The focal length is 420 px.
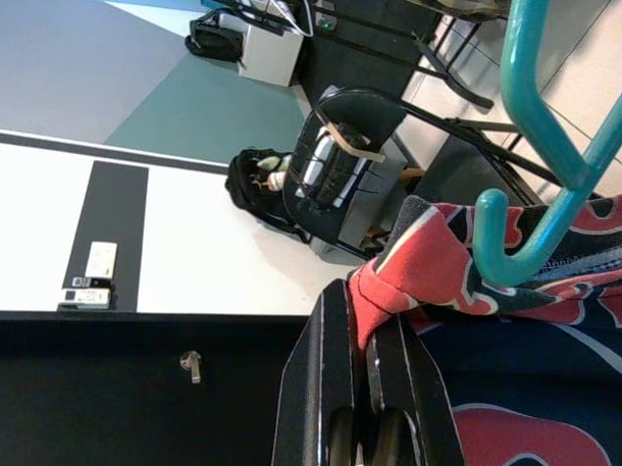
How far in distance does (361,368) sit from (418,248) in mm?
24

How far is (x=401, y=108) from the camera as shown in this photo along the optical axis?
0.858 m

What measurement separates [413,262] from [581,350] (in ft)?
0.210

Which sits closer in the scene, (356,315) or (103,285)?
(356,315)

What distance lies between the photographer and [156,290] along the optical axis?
1.239 metres

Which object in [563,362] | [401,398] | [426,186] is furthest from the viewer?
[426,186]

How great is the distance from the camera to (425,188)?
97.6 centimetres

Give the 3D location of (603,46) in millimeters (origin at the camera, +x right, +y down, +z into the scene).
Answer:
(666, -426, 922)

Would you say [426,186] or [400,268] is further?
[426,186]

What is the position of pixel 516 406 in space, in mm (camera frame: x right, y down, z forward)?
(48, 41, 95)

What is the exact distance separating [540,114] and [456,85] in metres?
1.208

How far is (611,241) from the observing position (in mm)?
97

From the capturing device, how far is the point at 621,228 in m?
0.095

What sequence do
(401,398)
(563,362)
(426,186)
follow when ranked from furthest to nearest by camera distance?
(426,186), (563,362), (401,398)

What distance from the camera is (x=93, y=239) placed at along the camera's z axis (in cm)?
129.8

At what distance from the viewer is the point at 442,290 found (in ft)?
0.256

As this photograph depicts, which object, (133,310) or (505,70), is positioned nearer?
(505,70)

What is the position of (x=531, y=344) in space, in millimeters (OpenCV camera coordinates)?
(55, 28, 102)

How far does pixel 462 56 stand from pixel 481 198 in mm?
1414

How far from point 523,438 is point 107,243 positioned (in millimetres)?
1397

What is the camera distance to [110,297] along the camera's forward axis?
118.3 cm

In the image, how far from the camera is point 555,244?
0.259 feet

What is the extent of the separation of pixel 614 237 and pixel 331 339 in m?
0.073
